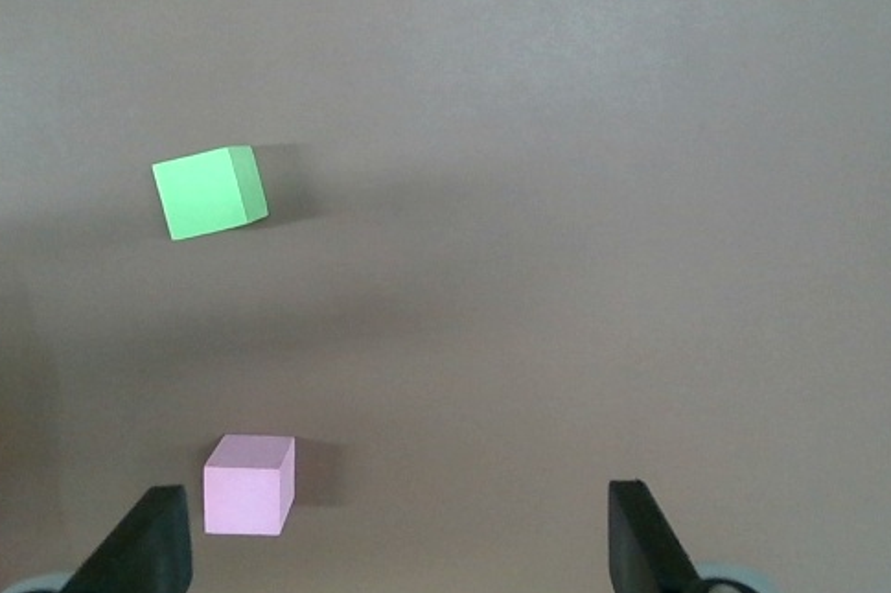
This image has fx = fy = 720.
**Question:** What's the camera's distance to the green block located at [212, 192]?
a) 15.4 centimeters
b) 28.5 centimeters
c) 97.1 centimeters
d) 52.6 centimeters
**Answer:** d

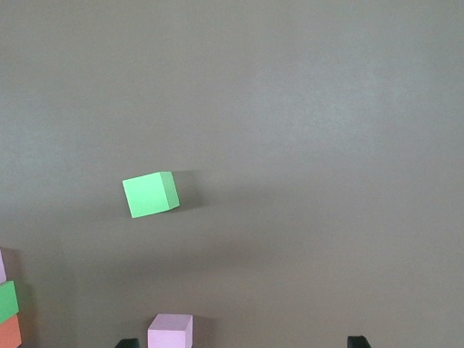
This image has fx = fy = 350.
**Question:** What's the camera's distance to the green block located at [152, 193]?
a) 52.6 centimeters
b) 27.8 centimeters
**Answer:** a

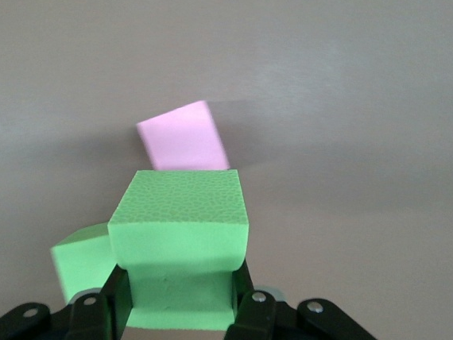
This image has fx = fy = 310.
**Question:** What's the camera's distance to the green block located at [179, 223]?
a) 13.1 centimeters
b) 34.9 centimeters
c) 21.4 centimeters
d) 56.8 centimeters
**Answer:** a

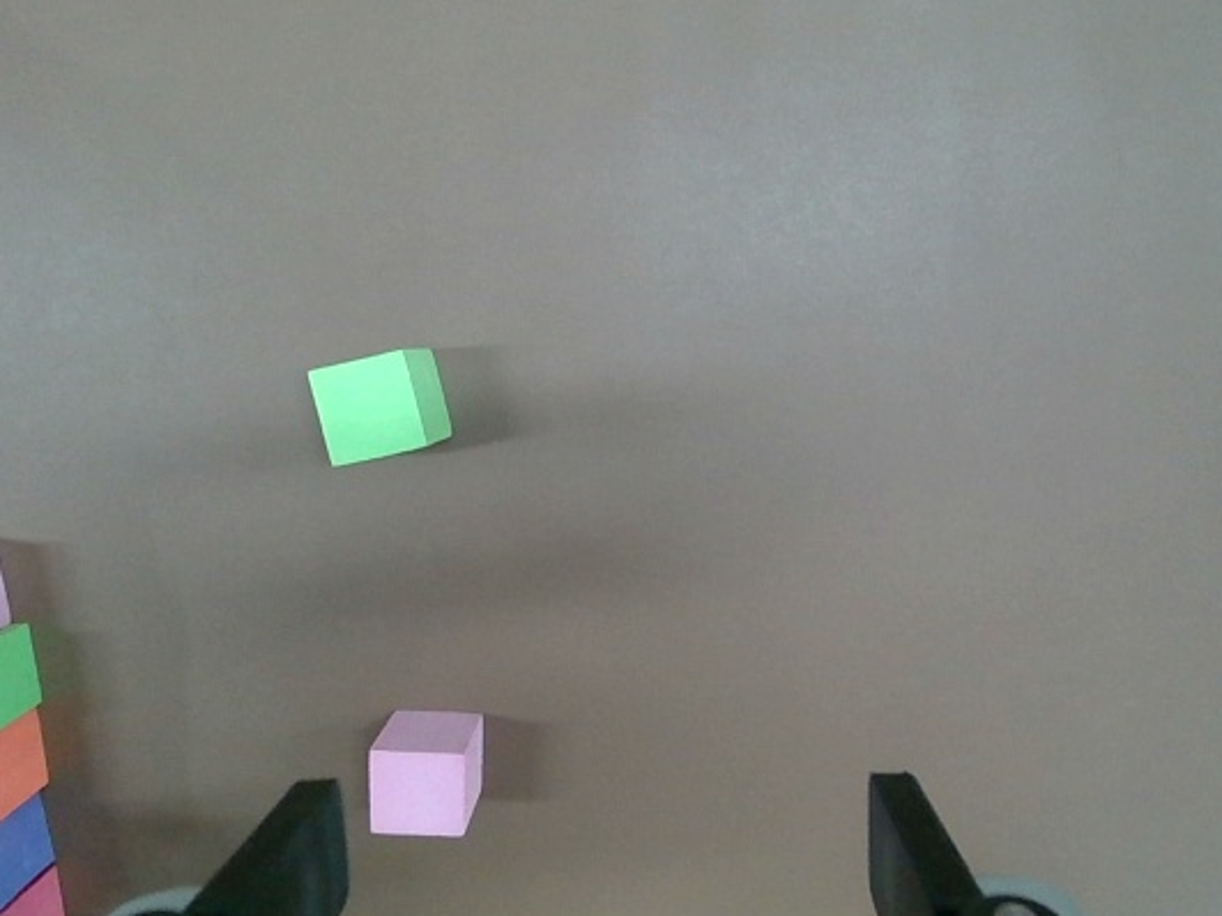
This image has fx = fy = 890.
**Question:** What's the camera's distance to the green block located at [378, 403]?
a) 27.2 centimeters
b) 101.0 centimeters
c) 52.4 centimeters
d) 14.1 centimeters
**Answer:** c

